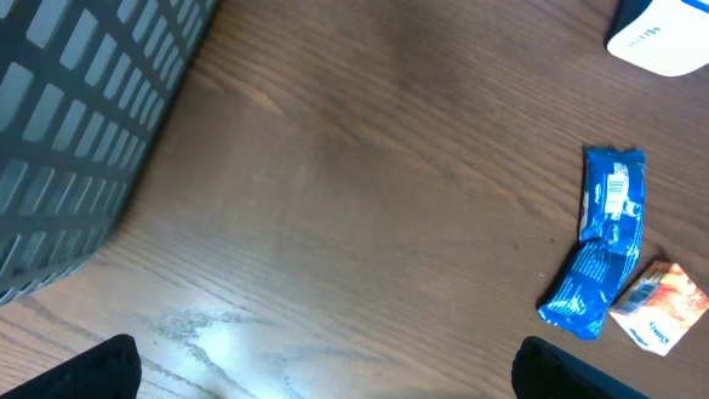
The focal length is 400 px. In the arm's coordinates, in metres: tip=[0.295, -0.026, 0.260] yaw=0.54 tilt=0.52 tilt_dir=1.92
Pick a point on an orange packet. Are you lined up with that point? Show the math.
Orange packet: pixel (662, 305)
Where the gripper would land: (290, 269)
Gap right in the image ≈ 0.346 m
Gap up in the image ≈ -0.029 m
Image right, in the arm's axes = (cos(yaw), sin(yaw)) = (cos(0.54), sin(0.54)) = (0.858, 0.514)
Image up, in the arm's axes = (-sin(yaw), cos(yaw)) = (-0.514, 0.858)
Move = gap right × image right + gap up × image up = 0.346 × (0.858, 0.514) + (-0.029) × (-0.514, 0.858) = (0.312, 0.153) m
Target = tip + move = (0.295, -0.026) + (0.312, 0.153) = (0.607, 0.127) m
Distance to move = √(0.312² + 0.153²) = 0.347 m
Lined up (within 0.02 m)? 0.347 ≥ 0.02, so no
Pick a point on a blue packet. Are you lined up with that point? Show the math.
Blue packet: pixel (605, 258)
Where the gripper would land: (290, 269)
Gap right in the image ≈ 0.294 m
Gap up in the image ≈ 0.014 m
Image right, in the arm's axes = (cos(yaw), sin(yaw)) = (cos(0.54), sin(0.54)) = (0.858, 0.514)
Image up, in the arm's axes = (-sin(yaw), cos(yaw)) = (-0.514, 0.858)
Move = gap right × image right + gap up × image up = 0.294 × (0.858, 0.514) + 0.014 × (-0.514, 0.858) = (0.245, 0.163) m
Target = tip + move = (0.295, -0.026) + (0.245, 0.163) = (0.540, 0.137) m
Distance to move = √(0.245² + 0.163²) = 0.294 m
Lined up (within 0.02 m)? 0.294 ≥ 0.02, so no
